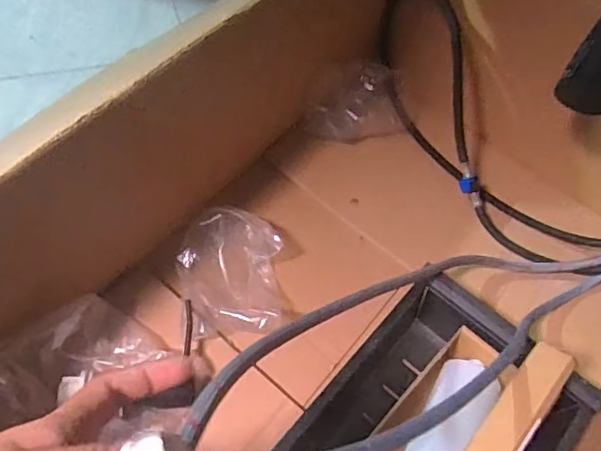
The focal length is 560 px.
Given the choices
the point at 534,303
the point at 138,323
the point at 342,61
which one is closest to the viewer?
the point at 138,323

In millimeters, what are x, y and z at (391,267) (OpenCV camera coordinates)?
(101, 47, 629)

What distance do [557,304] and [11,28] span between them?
776 mm

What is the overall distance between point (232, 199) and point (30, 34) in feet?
1.262

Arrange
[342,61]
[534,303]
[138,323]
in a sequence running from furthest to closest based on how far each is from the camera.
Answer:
[342,61], [534,303], [138,323]

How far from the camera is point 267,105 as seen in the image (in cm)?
66.5

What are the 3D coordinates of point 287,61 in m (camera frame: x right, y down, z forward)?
(-0.015, -0.195, 0.667)

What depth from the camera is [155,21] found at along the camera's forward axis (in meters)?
0.796

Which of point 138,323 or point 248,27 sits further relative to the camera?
point 248,27

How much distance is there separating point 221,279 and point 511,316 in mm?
310

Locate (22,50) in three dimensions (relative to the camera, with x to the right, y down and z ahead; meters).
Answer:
(-0.369, -0.232, 0.747)

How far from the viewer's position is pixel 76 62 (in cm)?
74.2

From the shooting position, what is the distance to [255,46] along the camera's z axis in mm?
655

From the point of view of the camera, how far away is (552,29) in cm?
62.7

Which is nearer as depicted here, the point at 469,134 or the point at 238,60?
the point at 238,60

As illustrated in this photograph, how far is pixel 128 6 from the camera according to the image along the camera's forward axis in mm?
805

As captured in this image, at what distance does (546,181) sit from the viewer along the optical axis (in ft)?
2.299

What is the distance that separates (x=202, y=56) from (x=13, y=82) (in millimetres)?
266

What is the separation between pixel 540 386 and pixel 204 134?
42.7cm

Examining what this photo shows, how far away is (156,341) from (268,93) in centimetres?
31.1

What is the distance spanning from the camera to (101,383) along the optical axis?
10.56 inches

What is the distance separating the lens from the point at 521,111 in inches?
26.95
